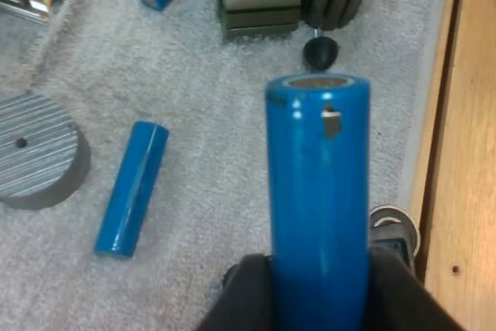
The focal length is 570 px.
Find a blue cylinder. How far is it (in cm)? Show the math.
Pixel: (317, 113)
Edge pixels: (270, 205), (367, 205)
Apparent size = 367 − 270 = 97 px
Actual size ≈ 1.5 cm
Distance from the camera = focal length × actual size ÷ apparent size = 570 × 1.5 ÷ 97 = 8.8 cm
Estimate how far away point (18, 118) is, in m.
0.267
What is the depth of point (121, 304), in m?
0.271
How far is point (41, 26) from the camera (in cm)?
31.4
